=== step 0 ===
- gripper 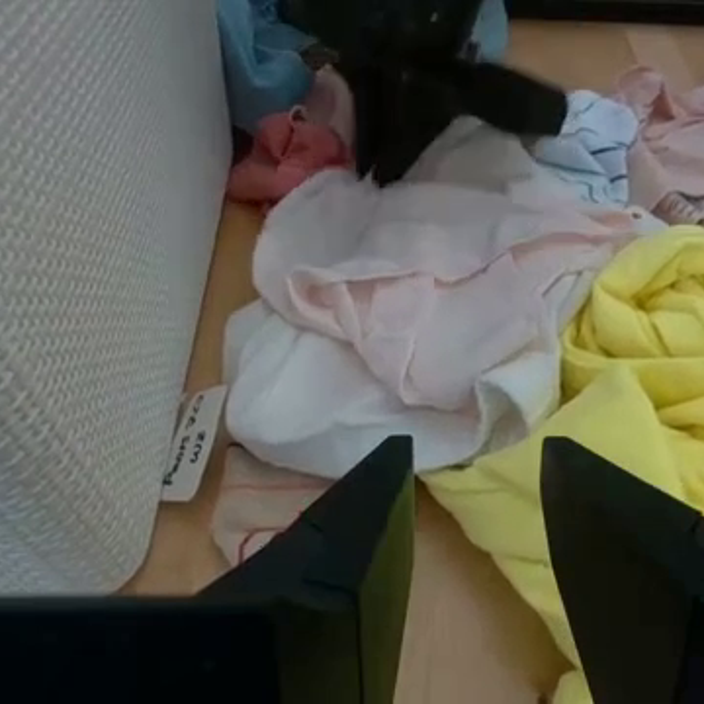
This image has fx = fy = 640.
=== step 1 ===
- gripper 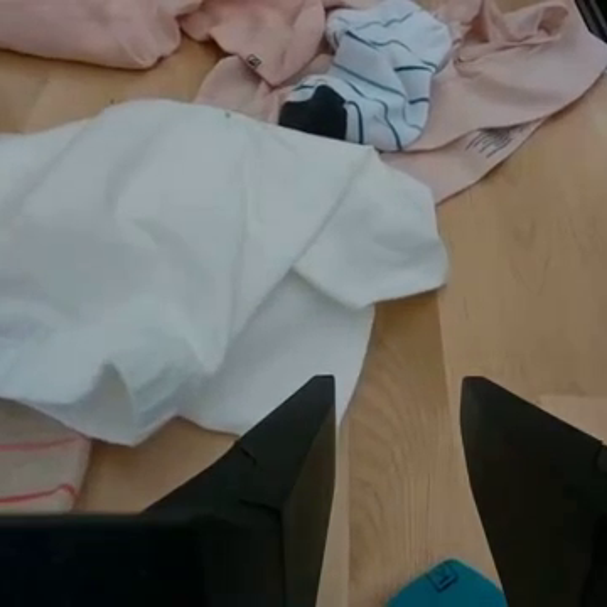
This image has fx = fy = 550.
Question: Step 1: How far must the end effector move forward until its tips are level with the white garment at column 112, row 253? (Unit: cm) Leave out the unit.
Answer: 8.7

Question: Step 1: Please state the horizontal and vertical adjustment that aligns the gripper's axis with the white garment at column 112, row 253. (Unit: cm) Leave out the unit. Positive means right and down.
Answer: (-9.3, -0.9)

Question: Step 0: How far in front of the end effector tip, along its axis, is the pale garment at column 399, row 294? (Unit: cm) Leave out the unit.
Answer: 18.6

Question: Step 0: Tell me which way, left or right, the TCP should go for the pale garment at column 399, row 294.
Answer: left

